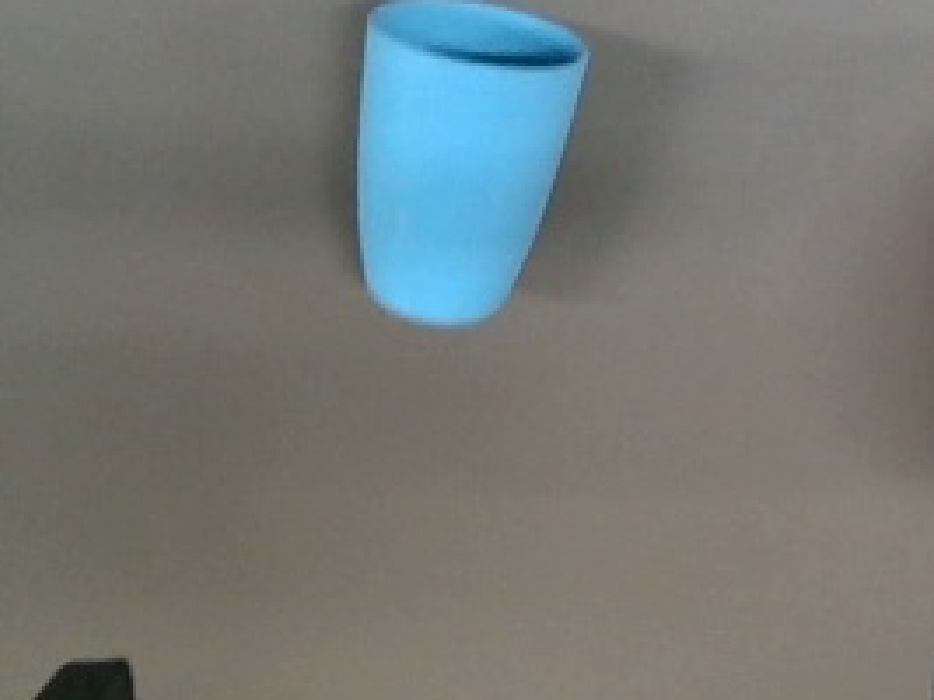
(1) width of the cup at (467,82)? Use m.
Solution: around 0.069m
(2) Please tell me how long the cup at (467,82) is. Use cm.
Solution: around 11.9cm
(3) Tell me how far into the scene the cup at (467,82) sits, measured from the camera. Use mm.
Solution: around 455mm
